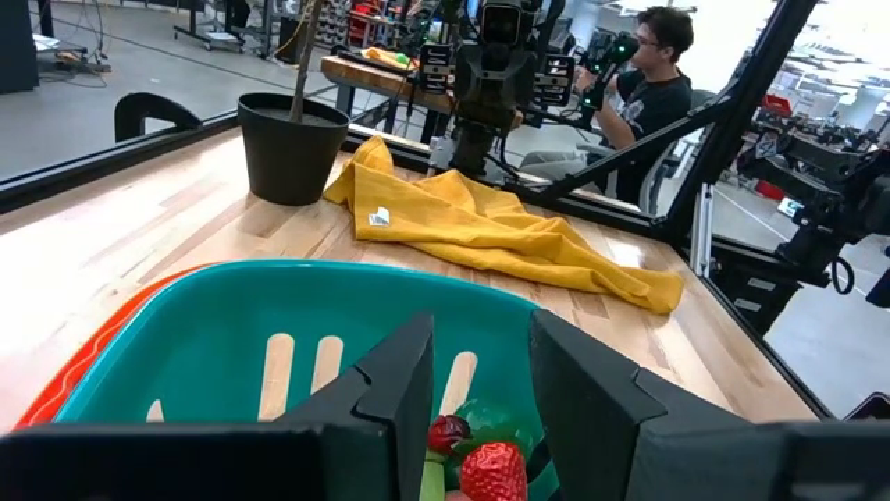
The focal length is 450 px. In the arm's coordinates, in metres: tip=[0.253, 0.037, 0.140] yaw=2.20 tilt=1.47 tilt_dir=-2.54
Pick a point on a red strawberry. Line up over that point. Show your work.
Red strawberry: at (495, 466)
Where the gripper would land: below the image
Offset right in the image ~ 0.040 m
Offset up in the image ~ 0.051 m
Image right, in the arm's axes = (cos(yaw), sin(yaw)) = (cos(2.20), sin(2.20)) = (-0.589, 0.808)
Image up, in the arm's axes = (-sin(yaw), cos(yaw)) = (-0.808, -0.589)
Move = offset right * image right + offset up * image up = 0.040 * (-0.589, 0.808) + 0.051 * (-0.808, -0.589) = (-0.065, 0.002) m
Goal = tip + move = (0.253, 0.037) + (-0.065, 0.002) = (0.188, 0.039) m
Distance to move = sqrt((-0.065)**2 + 0.002**2) = 0.065 m
Lined up already (within 0.02 m)? 0.065 >= 0.02, so no
